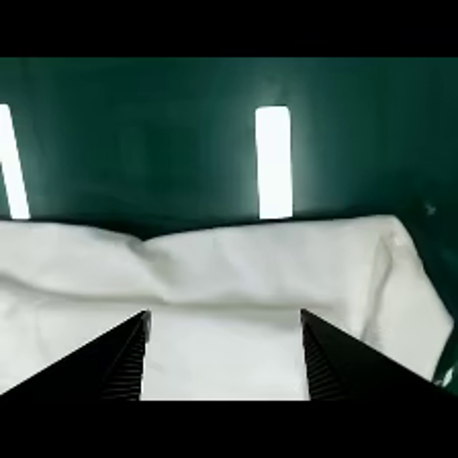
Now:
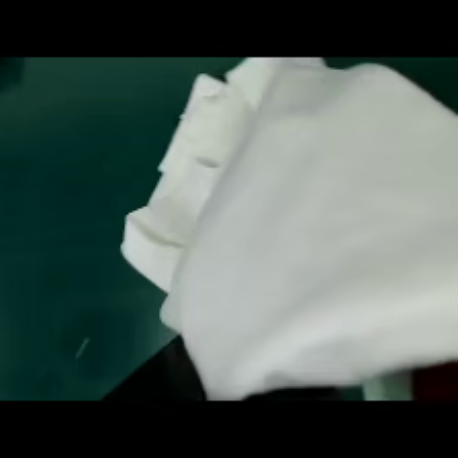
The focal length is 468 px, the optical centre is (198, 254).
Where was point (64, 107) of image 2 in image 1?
out of view
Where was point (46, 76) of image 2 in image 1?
out of view
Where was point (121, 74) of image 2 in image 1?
out of view
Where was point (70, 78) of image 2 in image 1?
out of view
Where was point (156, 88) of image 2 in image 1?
out of view
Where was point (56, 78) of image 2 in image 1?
out of view
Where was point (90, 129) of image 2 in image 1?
out of view
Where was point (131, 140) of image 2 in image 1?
out of view
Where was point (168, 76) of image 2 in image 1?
out of view
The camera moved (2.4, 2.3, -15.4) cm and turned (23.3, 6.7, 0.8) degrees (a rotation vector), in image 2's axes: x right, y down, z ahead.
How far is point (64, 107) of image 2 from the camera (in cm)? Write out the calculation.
Same point in image 1: out of view, so can't triangulate
Depth by eye ~ 47.2 cm
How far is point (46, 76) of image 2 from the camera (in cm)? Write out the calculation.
Same point in image 1: out of view, so can't triangulate
Depth by eye ~ 48.3 cm
